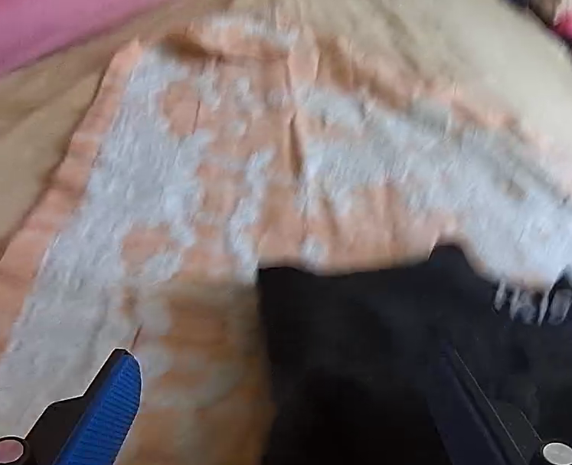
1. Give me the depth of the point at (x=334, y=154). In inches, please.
~14.4 inches
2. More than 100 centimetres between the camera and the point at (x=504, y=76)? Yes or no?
No
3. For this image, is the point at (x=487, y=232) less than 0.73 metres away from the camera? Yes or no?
Yes
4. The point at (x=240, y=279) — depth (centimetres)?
~25.2 centimetres
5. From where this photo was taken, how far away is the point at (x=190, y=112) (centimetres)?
~33.9 centimetres
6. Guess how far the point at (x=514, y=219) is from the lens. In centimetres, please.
~40.7 centimetres
